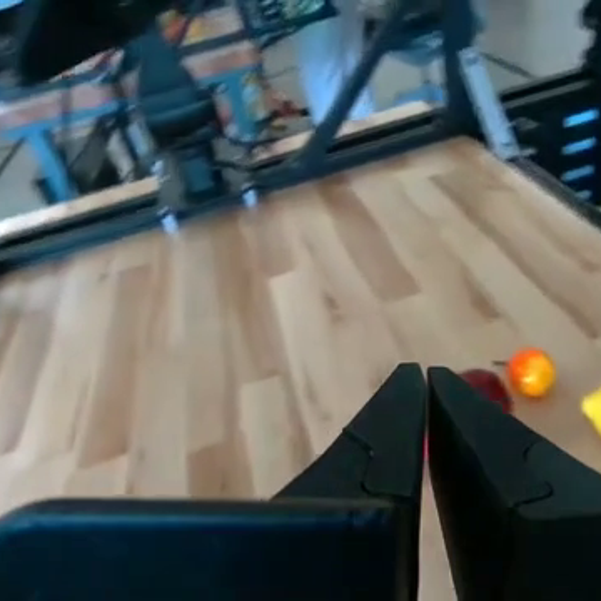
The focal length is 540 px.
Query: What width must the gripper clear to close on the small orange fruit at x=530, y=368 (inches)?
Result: 1.2
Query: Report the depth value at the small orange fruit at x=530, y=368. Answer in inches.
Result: 14.2
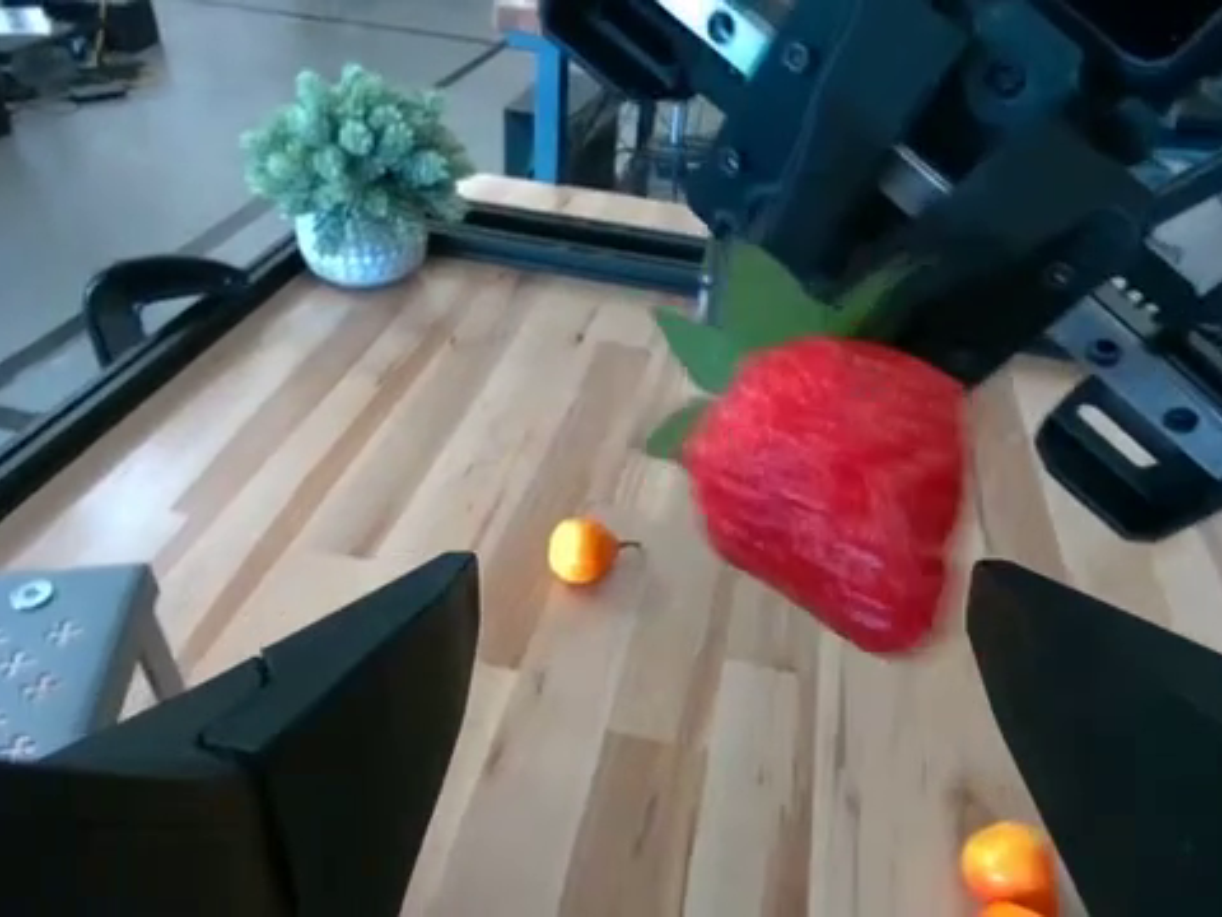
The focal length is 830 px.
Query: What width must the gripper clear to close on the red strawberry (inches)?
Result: 1.1
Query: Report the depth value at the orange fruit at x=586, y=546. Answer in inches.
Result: 15.8
